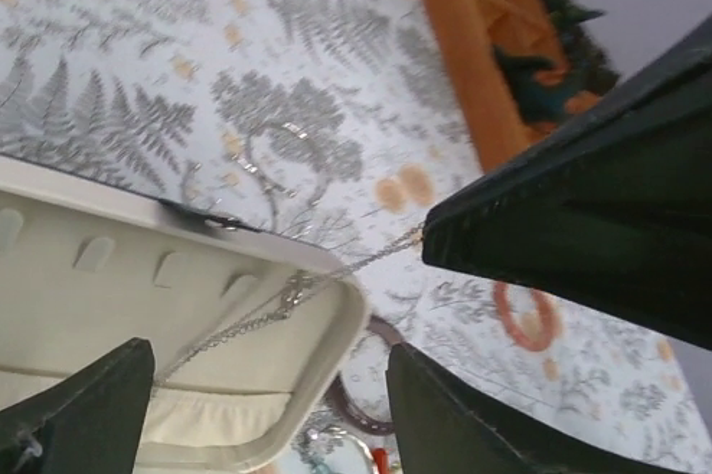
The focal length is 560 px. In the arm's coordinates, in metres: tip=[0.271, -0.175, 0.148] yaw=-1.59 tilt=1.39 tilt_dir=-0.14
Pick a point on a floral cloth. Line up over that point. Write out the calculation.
Floral cloth: pixel (118, 58)
Going straight down, the gripper lands at: (94, 444)
Gap right in the picture ≈ -0.022 m, after correcting for the viewing angle (in raw pixels, the point is right of the landing spot)
Gap up in the picture ≈ 0.224 m
Picture right, in the arm's axes = (cos(yaw), sin(yaw)) = (cos(-1.59), sin(-1.59)) = (-0.019, -1.000)
Picture up, in the arm's axes = (-sin(yaw), cos(yaw)) = (1.000, -0.019)
Move = gap right * picture right + gap up * picture up = -0.022 * (-0.019, -1.000) + 0.224 * (1.000, -0.019) = (0.224, 0.018) m
Target = tip + move = (0.271, -0.175) + (0.224, 0.018) = (0.495, -0.157) m
Length of the move = sqrt(0.224^2 + 0.018^2) = 0.225 m
Lined up before the move (within 0.02 m)? 0.225 >= 0.02, so no
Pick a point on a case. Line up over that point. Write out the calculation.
Case: pixel (22, 270)
Going straight down, the gripper lands at: (94, 444)
Gap right in the picture ≈ -0.056 m
Gap up in the picture ≈ 0.032 m
Picture right, in the arm's axes = (cos(yaw), sin(yaw)) = (cos(-1.59), sin(-1.59)) = (-0.019, -1.000)
Picture up, in the arm's axes = (-sin(yaw), cos(yaw)) = (1.000, -0.019)
Move = gap right * picture right + gap up * picture up = -0.056 * (-0.019, -1.000) + 0.032 * (1.000, -0.019) = (0.033, 0.055) m
Target = tip + move = (0.271, -0.175) + (0.033, 0.055) = (0.304, -0.120) m
Length of the move = sqrt(0.033^2 + 0.055^2) = 0.064 m
Lined up before the move (within 0.02 m)? 0.064 >= 0.02, so no
